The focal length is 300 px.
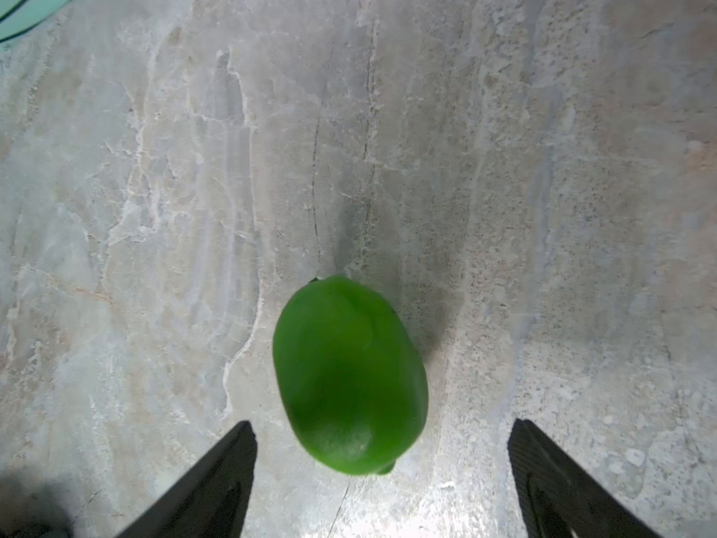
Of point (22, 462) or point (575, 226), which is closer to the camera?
point (575, 226)

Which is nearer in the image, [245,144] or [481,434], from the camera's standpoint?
[481,434]

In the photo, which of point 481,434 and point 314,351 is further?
point 481,434

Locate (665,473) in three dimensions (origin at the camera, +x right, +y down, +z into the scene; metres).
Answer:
(0.113, 0.070, 0.103)

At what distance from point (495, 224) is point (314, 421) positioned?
0.309 ft

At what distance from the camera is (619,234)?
105 mm

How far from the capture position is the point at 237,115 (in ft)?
0.499

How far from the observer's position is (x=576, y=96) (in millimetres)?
107

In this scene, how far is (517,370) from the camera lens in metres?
0.117

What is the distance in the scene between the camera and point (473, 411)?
123mm

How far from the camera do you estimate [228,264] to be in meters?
0.157

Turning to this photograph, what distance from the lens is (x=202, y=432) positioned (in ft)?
0.543

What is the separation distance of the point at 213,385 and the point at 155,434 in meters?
0.048

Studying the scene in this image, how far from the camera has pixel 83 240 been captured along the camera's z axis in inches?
7.32

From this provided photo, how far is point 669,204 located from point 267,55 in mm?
177

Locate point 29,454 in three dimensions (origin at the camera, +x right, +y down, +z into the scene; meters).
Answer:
(-0.202, 0.107, 0.206)

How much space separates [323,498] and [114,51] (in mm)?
243

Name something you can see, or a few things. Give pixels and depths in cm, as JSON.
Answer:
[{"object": "desk", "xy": [126, 186], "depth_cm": 17.5}]
